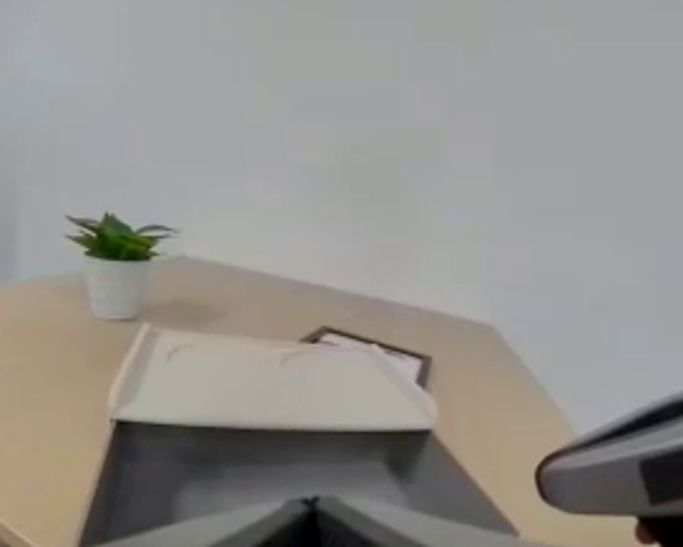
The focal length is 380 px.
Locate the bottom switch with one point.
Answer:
The camera can't see the bottom switch from here.
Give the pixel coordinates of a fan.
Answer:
I can't answer that: there isn't a fan in the photo.
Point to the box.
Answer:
x=269, y=385
